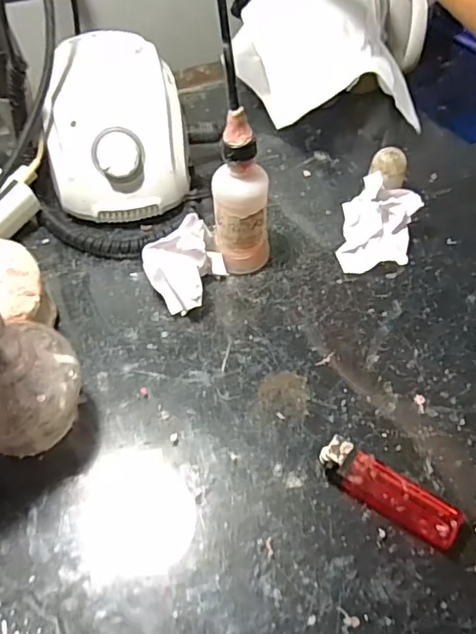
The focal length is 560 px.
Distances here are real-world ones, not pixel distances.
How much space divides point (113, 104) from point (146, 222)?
0.285ft

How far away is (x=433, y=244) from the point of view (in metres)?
0.440

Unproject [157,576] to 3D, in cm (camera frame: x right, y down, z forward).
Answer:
(-4.2, 13.6, 28.5)

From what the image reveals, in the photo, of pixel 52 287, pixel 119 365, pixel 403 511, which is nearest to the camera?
pixel 403 511

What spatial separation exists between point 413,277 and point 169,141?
20.6 centimetres

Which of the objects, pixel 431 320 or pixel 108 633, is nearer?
pixel 108 633

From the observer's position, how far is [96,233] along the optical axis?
43.5cm

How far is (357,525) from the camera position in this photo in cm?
30.4

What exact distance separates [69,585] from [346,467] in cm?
16.1

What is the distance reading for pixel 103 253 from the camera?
1.385ft

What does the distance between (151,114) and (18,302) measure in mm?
173

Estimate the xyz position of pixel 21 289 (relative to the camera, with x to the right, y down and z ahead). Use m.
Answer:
(-0.136, -0.017, 0.355)

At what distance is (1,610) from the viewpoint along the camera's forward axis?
27.1 centimetres

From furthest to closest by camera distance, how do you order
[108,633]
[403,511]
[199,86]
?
[199,86], [403,511], [108,633]

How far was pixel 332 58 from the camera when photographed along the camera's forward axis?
1.451 feet

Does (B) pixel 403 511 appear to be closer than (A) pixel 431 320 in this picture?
Yes

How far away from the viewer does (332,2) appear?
0.438 m

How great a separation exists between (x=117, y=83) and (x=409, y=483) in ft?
1.137

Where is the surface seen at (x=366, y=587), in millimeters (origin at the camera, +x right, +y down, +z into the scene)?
(67, 141, 283)

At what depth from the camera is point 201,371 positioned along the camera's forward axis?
14.36 inches

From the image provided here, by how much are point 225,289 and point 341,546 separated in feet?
0.637

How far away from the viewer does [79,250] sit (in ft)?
1.405

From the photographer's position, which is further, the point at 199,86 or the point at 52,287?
the point at 199,86
